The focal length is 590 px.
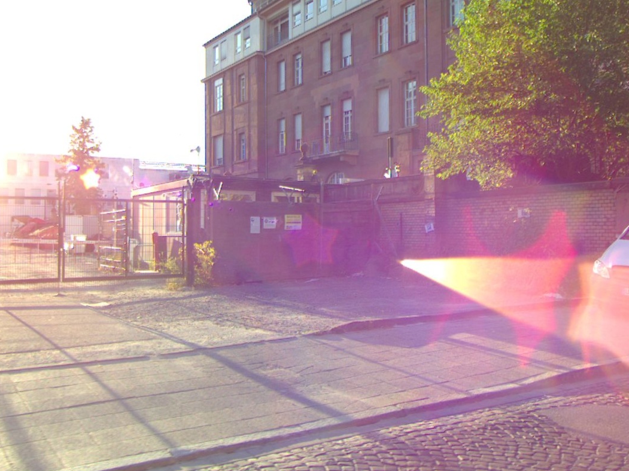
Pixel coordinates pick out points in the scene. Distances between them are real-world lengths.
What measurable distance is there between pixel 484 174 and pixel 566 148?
118 inches

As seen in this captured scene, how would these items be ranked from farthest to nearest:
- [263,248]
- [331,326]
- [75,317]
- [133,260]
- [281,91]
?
[281,91] → [133,260] → [263,248] → [75,317] → [331,326]

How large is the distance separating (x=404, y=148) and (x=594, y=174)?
49.4ft

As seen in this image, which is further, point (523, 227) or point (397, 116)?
point (397, 116)

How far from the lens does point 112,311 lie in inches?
417

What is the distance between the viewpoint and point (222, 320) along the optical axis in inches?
387

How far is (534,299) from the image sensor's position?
12.3 metres

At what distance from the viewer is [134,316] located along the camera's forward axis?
33.3 ft

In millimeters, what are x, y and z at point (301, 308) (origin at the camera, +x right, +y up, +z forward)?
(-261, -1291, 10949)

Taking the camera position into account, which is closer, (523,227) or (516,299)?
(516,299)

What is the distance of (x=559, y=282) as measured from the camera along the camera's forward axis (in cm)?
1268

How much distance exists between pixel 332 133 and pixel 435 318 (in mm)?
29996

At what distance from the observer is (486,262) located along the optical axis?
14.0 meters

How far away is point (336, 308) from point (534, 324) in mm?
3377

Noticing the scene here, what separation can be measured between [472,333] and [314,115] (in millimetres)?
32718

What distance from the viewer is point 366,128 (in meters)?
36.0

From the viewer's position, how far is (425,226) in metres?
16.7

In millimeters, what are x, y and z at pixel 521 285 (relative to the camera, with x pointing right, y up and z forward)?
(4269, -993, 12973)

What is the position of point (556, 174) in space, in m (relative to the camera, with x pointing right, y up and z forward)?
(6.07, 1.51, 15.75)

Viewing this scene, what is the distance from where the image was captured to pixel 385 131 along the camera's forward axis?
3462cm

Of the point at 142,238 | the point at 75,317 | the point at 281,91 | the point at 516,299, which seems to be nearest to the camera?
the point at 75,317

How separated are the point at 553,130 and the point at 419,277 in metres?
4.79

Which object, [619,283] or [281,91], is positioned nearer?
[619,283]
